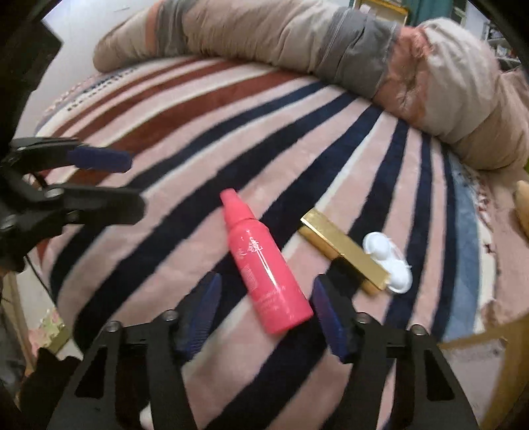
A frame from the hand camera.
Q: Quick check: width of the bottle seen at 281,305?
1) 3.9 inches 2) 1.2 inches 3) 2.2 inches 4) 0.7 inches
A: 2) 1.2 inches
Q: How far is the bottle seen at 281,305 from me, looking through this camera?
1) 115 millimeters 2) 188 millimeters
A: 1) 115 millimeters
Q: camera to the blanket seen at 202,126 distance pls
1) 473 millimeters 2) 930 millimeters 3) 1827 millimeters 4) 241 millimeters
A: 4) 241 millimeters
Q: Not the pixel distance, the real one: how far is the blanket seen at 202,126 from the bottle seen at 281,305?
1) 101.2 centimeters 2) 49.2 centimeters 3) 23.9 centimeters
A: 3) 23.9 centimeters
